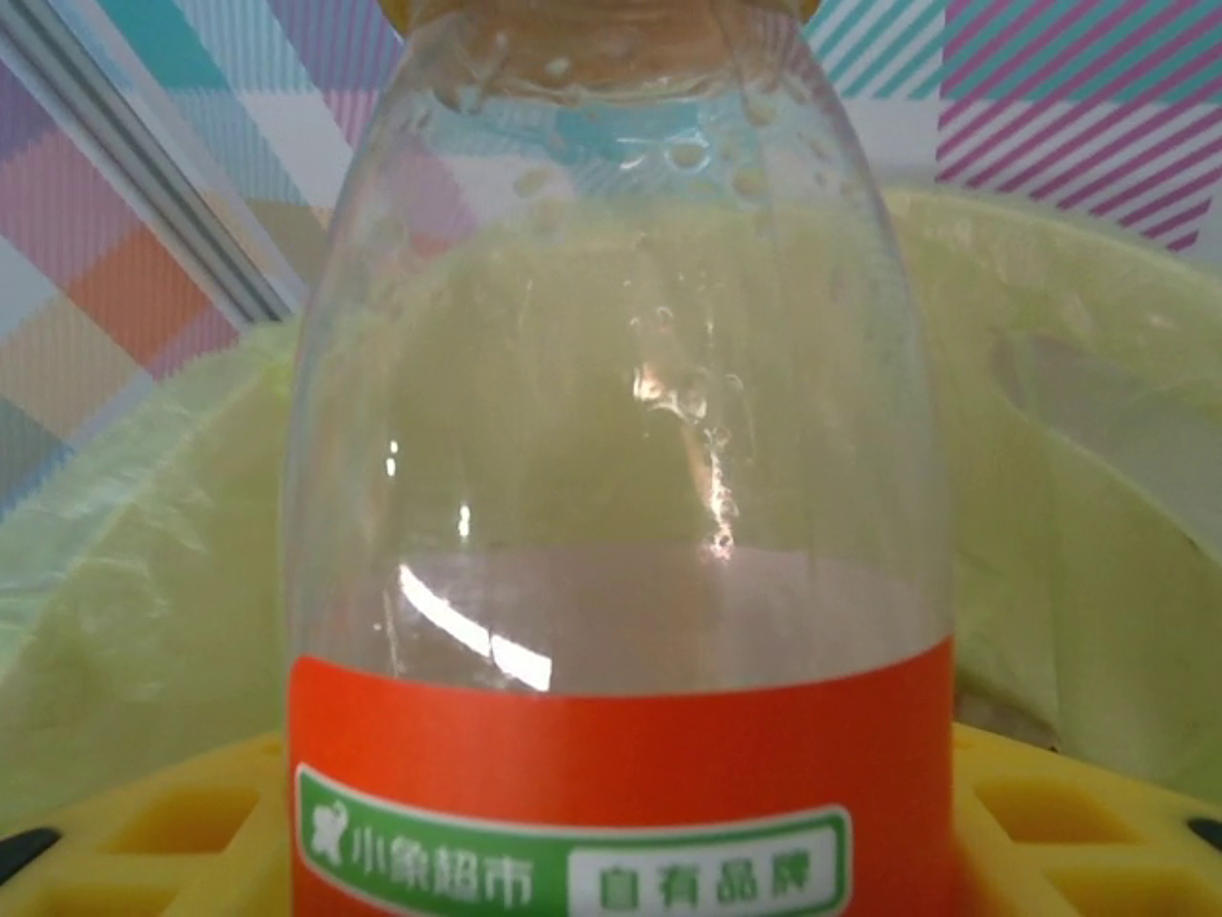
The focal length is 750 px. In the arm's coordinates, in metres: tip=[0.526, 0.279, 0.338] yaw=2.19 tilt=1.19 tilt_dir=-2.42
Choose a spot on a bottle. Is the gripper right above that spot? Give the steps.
Bottle: pixel (621, 478)
Spot straight below the gripper: (614, 744)
Offset right in the image: about 0.011 m
Offset up in the image: about 0.007 m
Image right, in the arm's axes = (cos(yaw), sin(yaw)) = (cos(2.19), sin(2.19)) = (-0.580, 0.814)
Image up, in the arm's axes = (-sin(yaw), cos(yaw)) = (-0.814, -0.580)
Move = offset right * image right + offset up * image up = 0.011 * (-0.580, 0.814) + 0.007 * (-0.814, -0.580) = (-0.012, 0.005) m
New position = tip + move = (0.526, 0.279) + (-0.012, 0.005) = (0.514, 0.284) m
Distance to move = sqrt((-0.012)^2 + 0.005^2) = 0.013 m
Lined up (within 0.02 m)? 0.013 < 0.02, so yes
